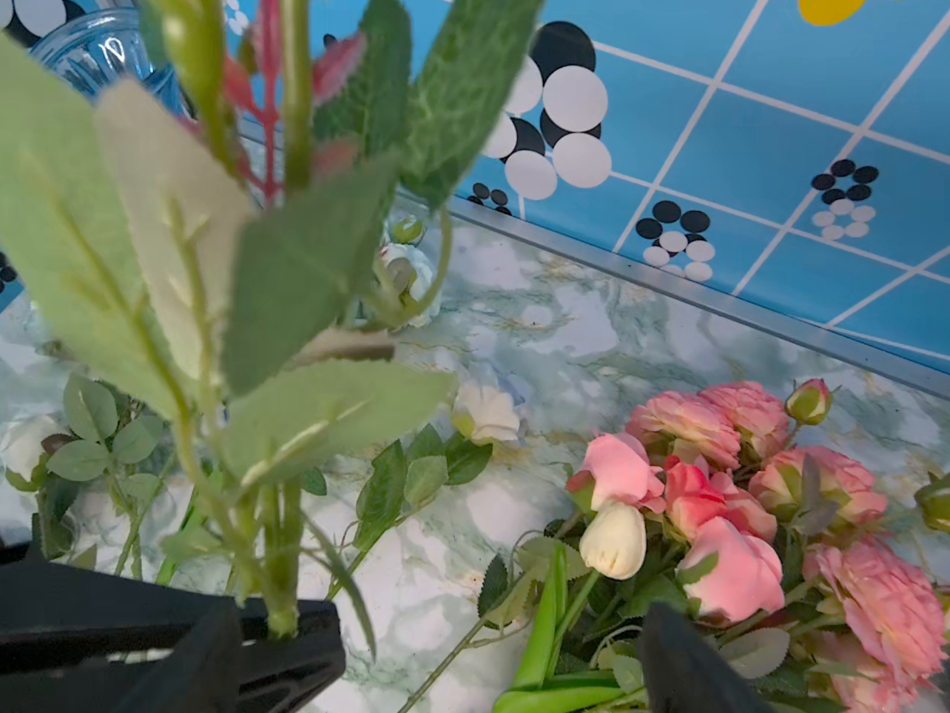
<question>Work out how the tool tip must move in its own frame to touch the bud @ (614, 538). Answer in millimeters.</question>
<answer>The gripper should go 115mm to the right, 150mm down and 167mm forward.</answer>
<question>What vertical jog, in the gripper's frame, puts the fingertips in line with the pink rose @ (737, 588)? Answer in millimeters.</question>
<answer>Shift 153mm down.</answer>
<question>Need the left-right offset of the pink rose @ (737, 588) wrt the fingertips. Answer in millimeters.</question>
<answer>Looks like 175mm to the right.</answer>
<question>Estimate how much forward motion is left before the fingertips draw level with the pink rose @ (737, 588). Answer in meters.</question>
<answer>The pink rose @ (737, 588) is 0.136m ahead.</answer>
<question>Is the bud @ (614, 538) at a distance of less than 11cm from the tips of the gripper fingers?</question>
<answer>no</answer>
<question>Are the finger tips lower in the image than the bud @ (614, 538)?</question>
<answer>Yes.</answer>
